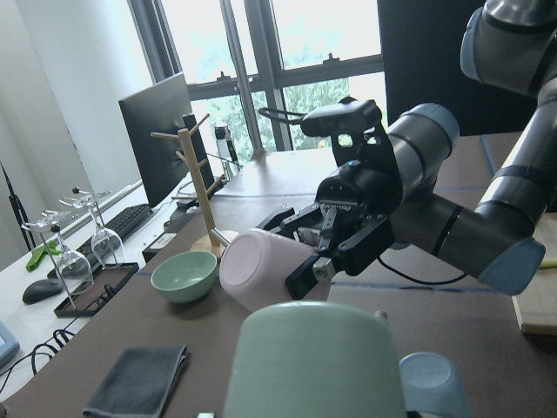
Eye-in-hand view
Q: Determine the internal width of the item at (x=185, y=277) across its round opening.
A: 0.124 metres
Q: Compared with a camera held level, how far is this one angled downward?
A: 25°
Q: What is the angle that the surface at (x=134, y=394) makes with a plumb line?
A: 88°
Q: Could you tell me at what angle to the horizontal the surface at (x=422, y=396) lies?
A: 27°
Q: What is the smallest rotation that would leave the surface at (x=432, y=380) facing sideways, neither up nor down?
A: 86°
